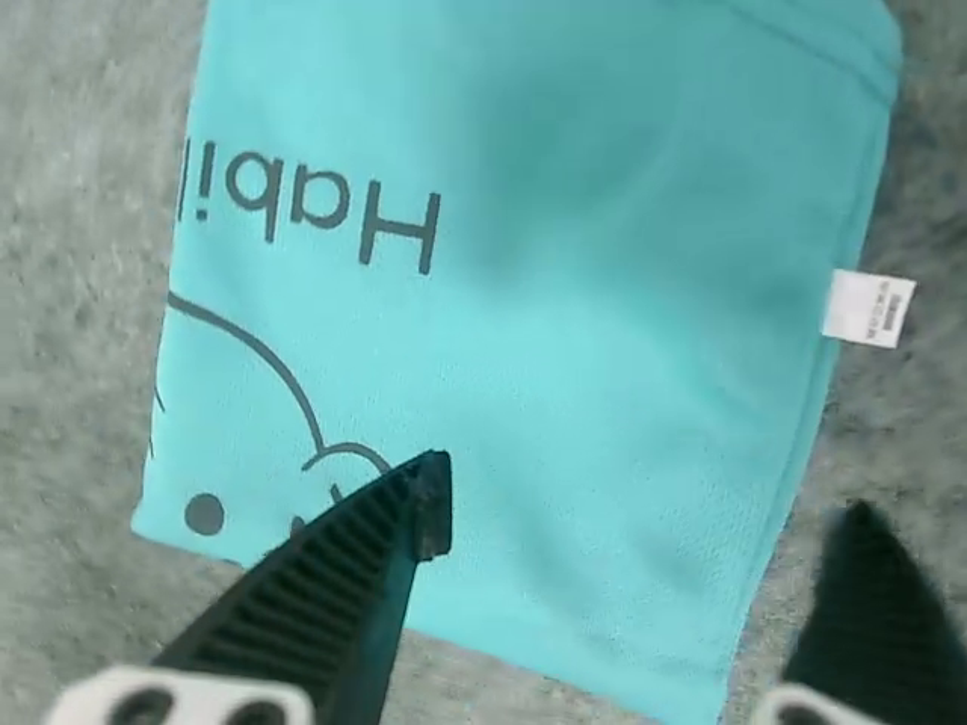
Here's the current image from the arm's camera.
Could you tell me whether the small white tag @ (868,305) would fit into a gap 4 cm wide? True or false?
true
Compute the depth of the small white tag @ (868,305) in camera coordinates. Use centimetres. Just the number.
15.9
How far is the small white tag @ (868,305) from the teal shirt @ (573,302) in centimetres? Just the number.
6.8
